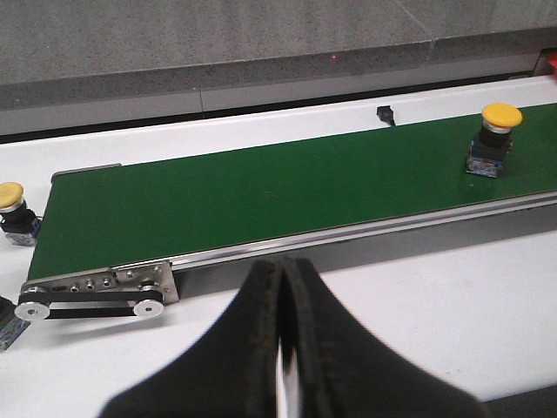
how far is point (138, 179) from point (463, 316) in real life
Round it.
Best guess: 37 cm.
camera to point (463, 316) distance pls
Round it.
It's about 43 cm away.
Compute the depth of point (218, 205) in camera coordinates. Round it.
Looks like 45 cm.
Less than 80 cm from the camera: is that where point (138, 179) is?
Yep.
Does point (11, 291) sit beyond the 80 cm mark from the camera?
Nope.
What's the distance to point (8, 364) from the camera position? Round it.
About 40 cm from the camera.
